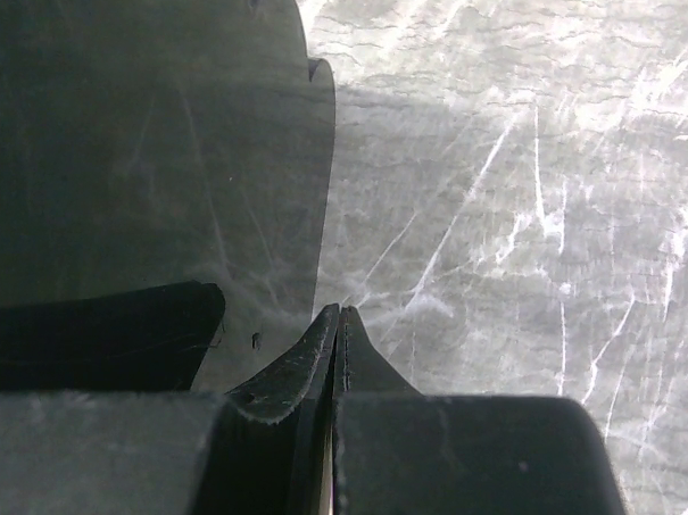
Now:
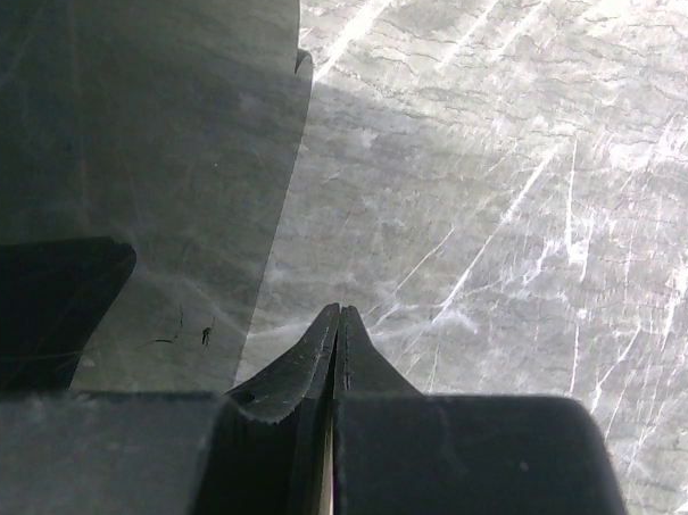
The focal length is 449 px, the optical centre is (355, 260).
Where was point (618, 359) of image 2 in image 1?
[613, 334]
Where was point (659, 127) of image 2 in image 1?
[630, 80]
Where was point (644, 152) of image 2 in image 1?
[615, 109]
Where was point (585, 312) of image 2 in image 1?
[568, 286]
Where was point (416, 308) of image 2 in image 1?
[388, 296]
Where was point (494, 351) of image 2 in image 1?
[473, 334]
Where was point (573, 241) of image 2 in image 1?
[546, 212]
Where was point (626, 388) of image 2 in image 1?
[625, 365]
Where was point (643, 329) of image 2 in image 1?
[638, 299]
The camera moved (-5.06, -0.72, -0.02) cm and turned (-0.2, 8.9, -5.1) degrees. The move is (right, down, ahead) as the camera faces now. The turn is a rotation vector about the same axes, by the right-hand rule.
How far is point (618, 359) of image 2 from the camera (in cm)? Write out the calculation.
Same point in image 1: (613, 334)
Lens distortion: small
Corrected for the turn = (613, 334) rotated by (0.2, -8.9, 5.1) degrees = (520, 345)
Parallax in x = 520 - 618 = -98 px
Pixels from centre = 520 - 355 = 165 px
Depth = (focal length * move right - pixels from centre * move ahead) / parallax = (449 * (-5.06) - 165 * (-0.02)) / (-98) = (-2271.94 - (-3.3)) / (-98) = -2268.64 / (-98) = 23.1 cm
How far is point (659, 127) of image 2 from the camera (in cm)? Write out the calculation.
Same point in image 1: (630, 80)
Lens distortion: small
Corrected for the turn = (630, 80) rotated by (0.2, -8.9, 5.1) degrees = (555, 113)
Parallax in x = 555 - 659 = -104 px
Pixels from centre = 555 - 355 = 200 px
Depth = (focal length * move right - pixels from centre * move ahead) / parallax = (449 * (-5.06) - 200 * (-0.02)) / (-104) = (-2271.94 - (-4)) / (-104) = -2267.94 / (-104) = 21.8 cm
